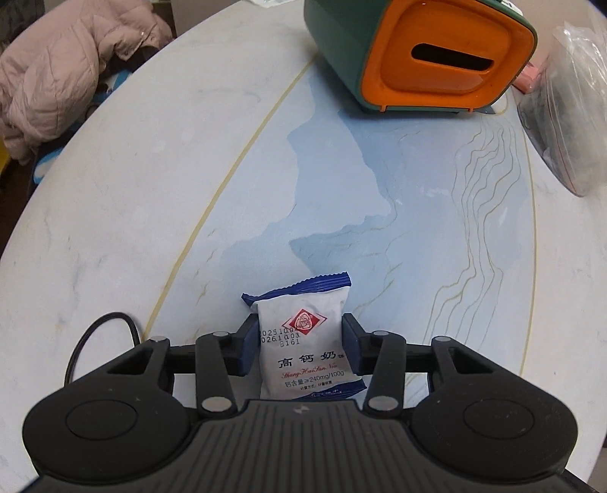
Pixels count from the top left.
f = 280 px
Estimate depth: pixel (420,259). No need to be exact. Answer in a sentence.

The picture puts pixel (420,259) at a depth of 20 cm.

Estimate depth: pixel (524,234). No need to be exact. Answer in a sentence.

The picture puts pixel (524,234) at a depth of 22 cm.

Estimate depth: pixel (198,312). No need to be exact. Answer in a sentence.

The picture puts pixel (198,312) at a depth of 17 cm.

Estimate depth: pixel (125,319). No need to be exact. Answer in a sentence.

The picture puts pixel (125,319) at a depth of 16 cm.

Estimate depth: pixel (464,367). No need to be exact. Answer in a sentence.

The picture puts pixel (464,367) at a depth of 8 cm.

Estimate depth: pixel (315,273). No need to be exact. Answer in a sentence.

The picture puts pixel (315,273) at a depth of 19 cm.

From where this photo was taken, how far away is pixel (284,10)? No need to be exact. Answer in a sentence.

Pixel (284,10) sits 30 cm from the camera.

